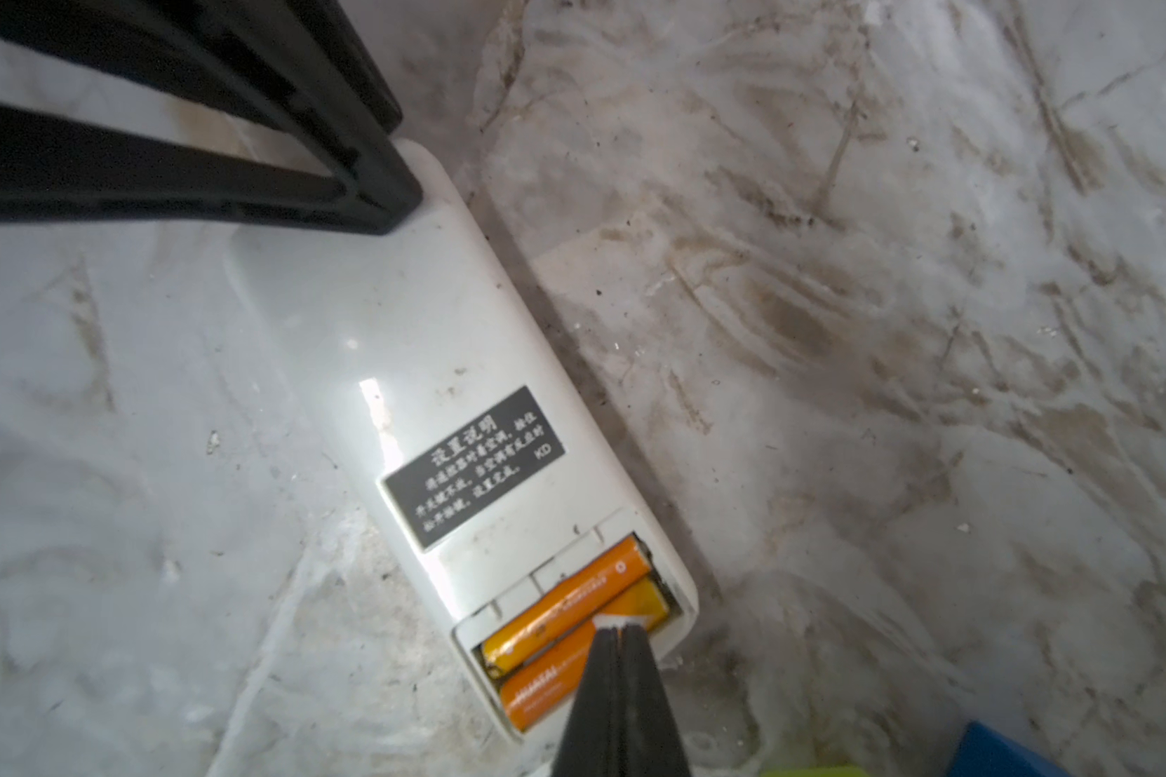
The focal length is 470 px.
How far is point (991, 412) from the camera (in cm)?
13.6
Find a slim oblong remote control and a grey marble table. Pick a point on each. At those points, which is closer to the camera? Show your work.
Slim oblong remote control: pixel (423, 374), depth ≈ 10.6 cm
Grey marble table: pixel (976, 329), depth ≈ 13.6 cm
Compare the depths: 10.6 < 13.6
Closer: slim oblong remote control
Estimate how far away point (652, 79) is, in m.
0.131
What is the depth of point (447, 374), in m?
0.106
